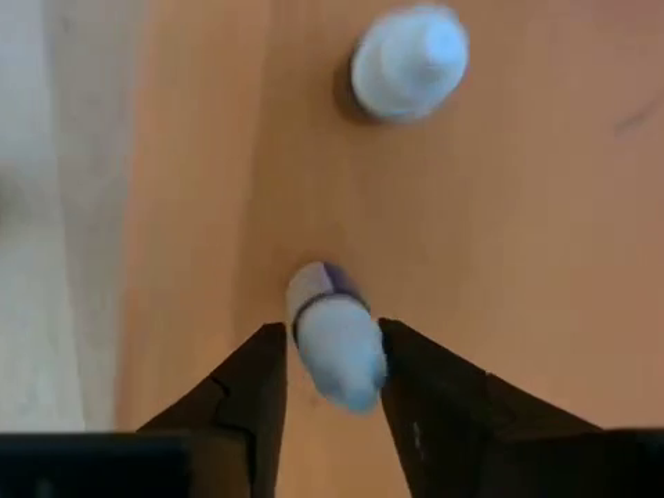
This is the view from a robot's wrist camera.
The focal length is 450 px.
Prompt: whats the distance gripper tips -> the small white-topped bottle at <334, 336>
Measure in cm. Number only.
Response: 1.9

